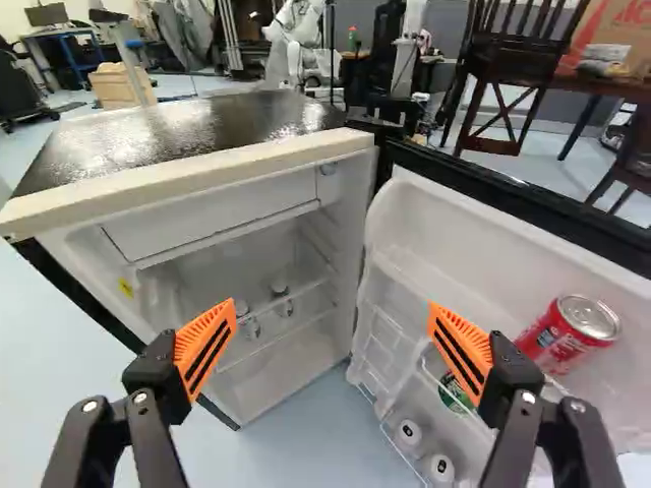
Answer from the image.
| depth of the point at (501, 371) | 11.2 cm |
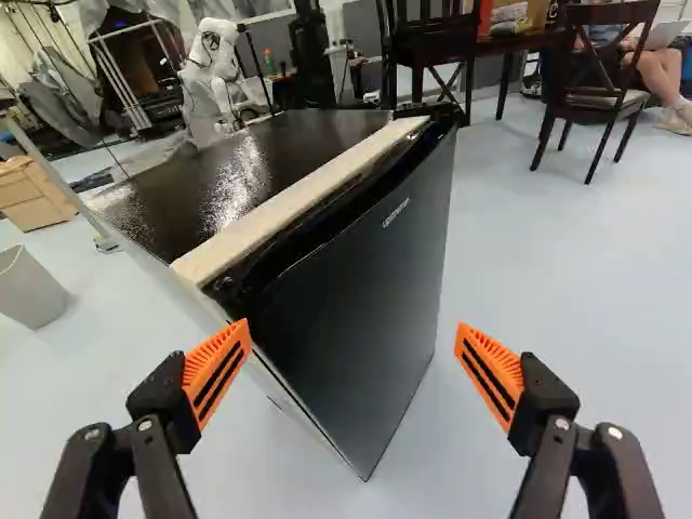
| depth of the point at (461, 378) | 85.1 cm |
